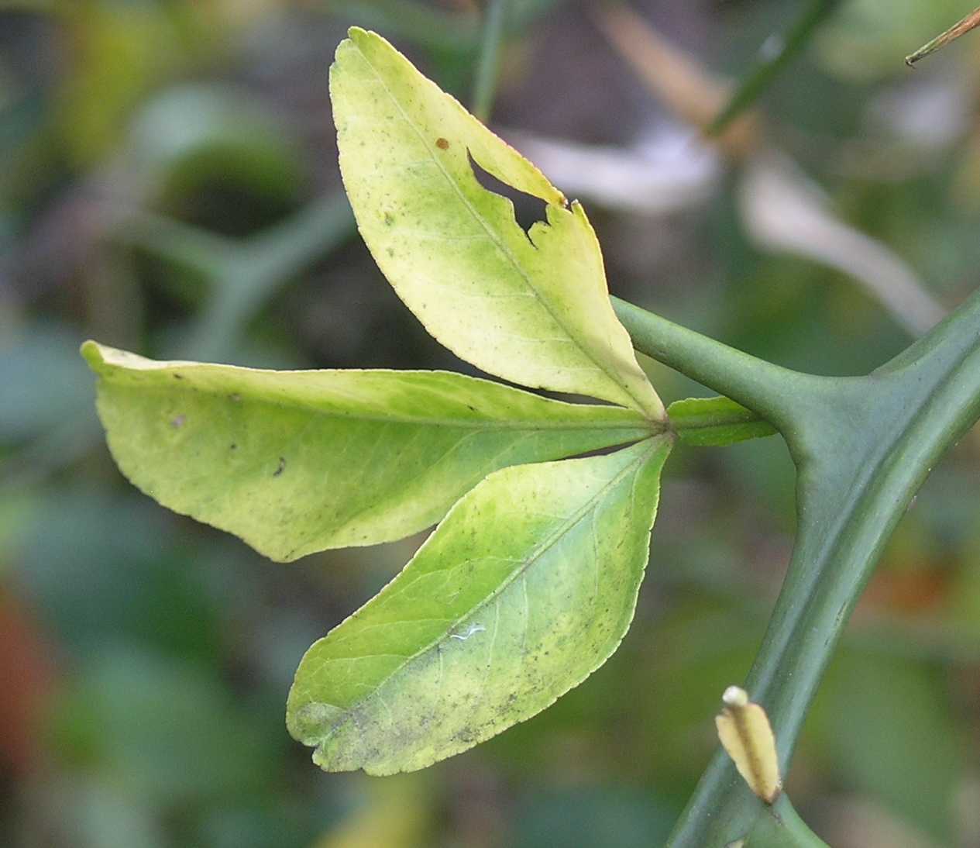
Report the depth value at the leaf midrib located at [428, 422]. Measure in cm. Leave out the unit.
13.3
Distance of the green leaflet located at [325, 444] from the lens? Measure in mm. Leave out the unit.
136
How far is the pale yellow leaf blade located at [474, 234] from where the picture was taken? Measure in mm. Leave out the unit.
129
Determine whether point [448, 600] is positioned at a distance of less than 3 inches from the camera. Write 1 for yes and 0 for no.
0
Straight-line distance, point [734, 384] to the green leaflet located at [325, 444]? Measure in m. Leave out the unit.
0.031
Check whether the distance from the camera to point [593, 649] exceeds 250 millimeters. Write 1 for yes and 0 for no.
0
